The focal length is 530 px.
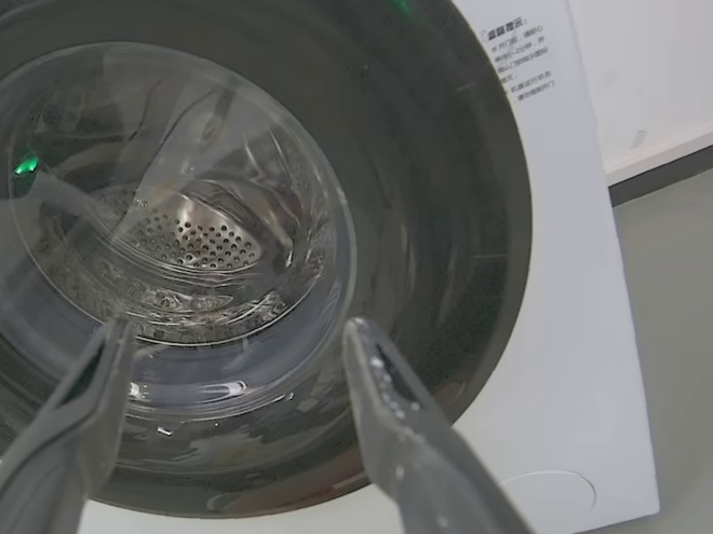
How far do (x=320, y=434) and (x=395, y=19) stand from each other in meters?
0.290

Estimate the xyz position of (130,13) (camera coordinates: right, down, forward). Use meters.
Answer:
(-0.120, -0.137, 0.275)

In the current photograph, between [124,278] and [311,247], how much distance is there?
163mm

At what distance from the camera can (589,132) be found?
34.9 cm

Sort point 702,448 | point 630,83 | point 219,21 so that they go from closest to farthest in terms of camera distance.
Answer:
point 219,21 < point 702,448 < point 630,83

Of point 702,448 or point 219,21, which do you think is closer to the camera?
point 219,21

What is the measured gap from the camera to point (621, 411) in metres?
0.480

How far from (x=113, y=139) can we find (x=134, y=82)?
5.2 centimetres

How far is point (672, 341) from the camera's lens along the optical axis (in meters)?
0.755

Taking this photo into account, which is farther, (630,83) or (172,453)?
(630,83)

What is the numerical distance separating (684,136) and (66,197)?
0.896 metres

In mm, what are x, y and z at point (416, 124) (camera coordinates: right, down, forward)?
(30, -75, 304)

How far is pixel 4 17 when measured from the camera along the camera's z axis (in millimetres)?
268

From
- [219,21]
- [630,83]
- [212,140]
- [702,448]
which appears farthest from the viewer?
[630,83]

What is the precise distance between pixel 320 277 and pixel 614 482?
0.341 m

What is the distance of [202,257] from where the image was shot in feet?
1.380

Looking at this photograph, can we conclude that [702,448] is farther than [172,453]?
Yes

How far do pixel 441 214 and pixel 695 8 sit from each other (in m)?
0.703

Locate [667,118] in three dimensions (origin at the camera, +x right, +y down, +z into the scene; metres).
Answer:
(0.442, -0.215, 0.903)

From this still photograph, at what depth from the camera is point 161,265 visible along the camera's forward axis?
42.1 cm

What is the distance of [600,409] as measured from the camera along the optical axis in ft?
1.564

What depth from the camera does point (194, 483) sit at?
1.432ft

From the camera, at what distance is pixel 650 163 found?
0.941m
